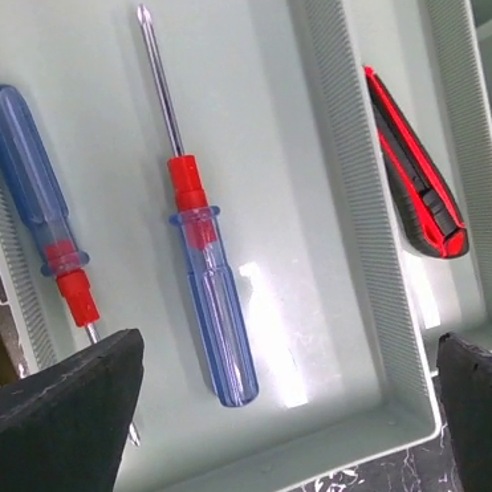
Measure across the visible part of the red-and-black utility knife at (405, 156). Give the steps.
Real size ≈ 13.5 cm
Opposite edges: (370, 67), (447, 258)
Size in the image = √((447 - 370)² + (258 - 67)²) = 206 px
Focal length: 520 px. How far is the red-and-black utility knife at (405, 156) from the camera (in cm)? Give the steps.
Depth = focal length × real size / size in the image = 520 × 13.5 / 206 = 34.1 cm
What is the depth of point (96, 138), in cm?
23.3
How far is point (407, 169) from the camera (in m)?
0.340
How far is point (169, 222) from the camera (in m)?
0.245
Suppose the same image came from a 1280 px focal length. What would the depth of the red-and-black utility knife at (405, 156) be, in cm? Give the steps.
Depth = focal length × real size / size in the image = 1280 × 13.5 / 206 = 83.9 cm
